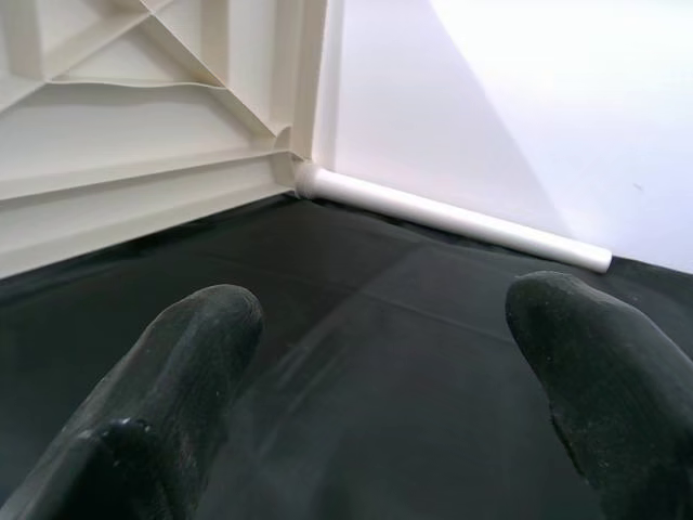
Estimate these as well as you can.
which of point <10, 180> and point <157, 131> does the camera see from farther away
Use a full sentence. Of point <10, 180> and point <157, 131>, the one sitting further away is point <157, 131>.
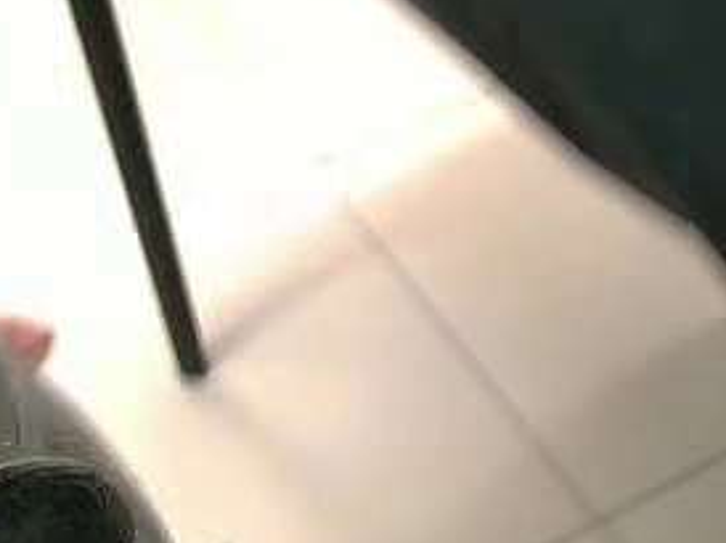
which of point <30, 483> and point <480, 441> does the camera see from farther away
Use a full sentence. Of point <30, 483> and point <480, 441>, the one sitting further away is point <480, 441>.
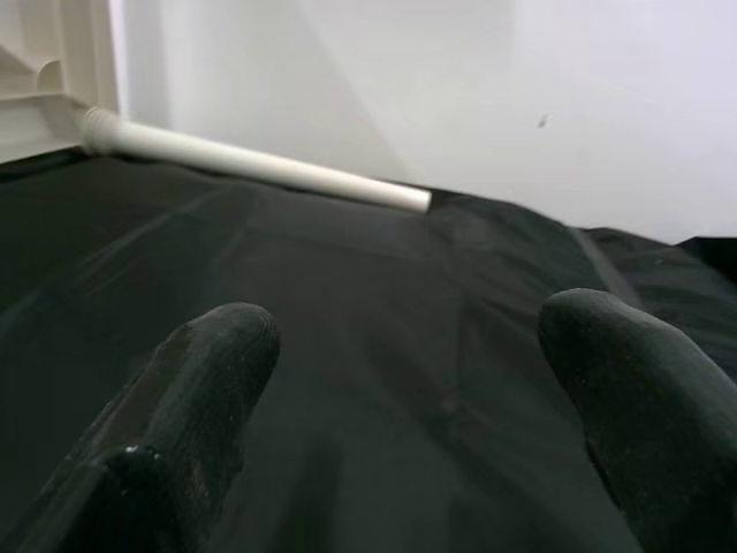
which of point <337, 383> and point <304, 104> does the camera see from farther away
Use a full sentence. Of point <337, 383> and point <304, 104>, the one sitting further away is point <304, 104>.
